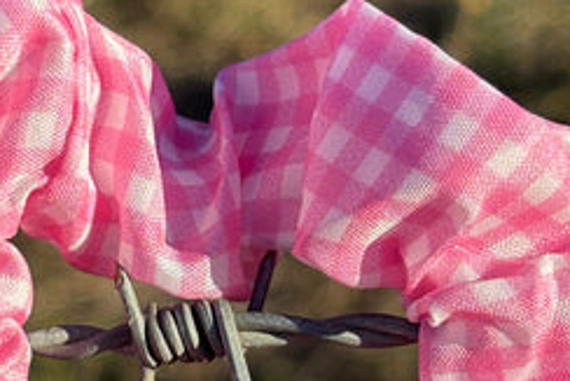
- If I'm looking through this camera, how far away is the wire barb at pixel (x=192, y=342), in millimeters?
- Roughly 286 mm
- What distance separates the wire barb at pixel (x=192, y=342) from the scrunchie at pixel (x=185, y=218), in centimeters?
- Roughly 1.5 cm
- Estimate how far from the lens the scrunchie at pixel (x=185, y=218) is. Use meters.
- Roughly 0.289 m
